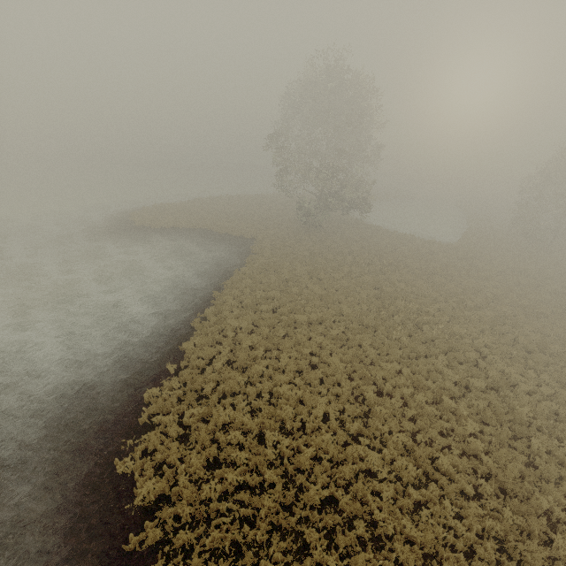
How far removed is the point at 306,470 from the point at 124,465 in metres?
6.21

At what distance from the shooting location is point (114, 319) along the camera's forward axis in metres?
16.9

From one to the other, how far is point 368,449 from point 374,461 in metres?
0.39

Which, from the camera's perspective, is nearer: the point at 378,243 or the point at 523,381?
the point at 523,381

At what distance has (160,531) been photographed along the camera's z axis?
7.81 meters

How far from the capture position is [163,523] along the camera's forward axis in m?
8.30

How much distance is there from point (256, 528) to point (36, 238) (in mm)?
31483

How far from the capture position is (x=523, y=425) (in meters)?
12.4

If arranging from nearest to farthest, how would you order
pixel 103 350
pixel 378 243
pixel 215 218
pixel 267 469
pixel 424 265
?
pixel 267 469 < pixel 103 350 < pixel 424 265 < pixel 378 243 < pixel 215 218

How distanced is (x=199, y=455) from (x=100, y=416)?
457 centimetres

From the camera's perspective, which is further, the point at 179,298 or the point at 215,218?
the point at 215,218

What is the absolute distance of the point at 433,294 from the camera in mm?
22000

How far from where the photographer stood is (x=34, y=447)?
9953 mm

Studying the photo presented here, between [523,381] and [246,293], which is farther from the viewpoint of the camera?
[246,293]

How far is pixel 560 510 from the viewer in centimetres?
920

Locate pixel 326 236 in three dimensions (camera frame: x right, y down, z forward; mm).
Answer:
(5201, -5517, 33625)

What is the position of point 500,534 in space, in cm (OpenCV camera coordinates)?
(662, 768, 863)

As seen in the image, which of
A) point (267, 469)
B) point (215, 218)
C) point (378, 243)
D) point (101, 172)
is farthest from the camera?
point (101, 172)

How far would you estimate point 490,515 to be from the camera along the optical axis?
29.6 ft

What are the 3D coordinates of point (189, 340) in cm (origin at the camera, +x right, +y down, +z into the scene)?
(-515, 315, 1562)
